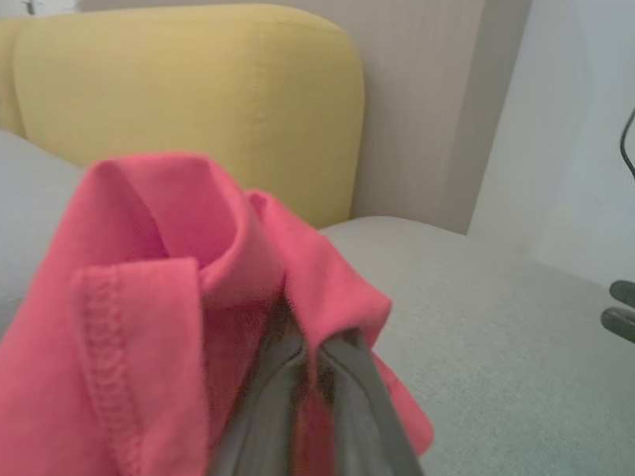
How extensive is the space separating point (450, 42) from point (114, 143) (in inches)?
26.95

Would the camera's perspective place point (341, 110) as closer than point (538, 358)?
No

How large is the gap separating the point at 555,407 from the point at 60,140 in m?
1.213

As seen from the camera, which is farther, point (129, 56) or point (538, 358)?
point (129, 56)

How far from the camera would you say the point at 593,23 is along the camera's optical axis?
0.611 metres

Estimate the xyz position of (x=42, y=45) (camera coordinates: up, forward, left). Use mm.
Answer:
(513, 998, 728)

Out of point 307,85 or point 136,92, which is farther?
point 136,92

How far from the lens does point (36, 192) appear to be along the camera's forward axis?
2.153ft

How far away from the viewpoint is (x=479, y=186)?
0.792m

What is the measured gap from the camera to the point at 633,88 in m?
0.597

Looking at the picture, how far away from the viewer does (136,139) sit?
2.462ft

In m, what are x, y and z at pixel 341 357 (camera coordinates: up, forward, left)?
(-0.023, 0.074, -0.005)

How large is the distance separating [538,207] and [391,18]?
1.448ft

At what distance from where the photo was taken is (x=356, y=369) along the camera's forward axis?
0.071m

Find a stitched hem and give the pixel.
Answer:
[109,351]

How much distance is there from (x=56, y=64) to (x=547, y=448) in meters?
1.214

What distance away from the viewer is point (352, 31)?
2.492 ft

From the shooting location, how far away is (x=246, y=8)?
24.66 inches
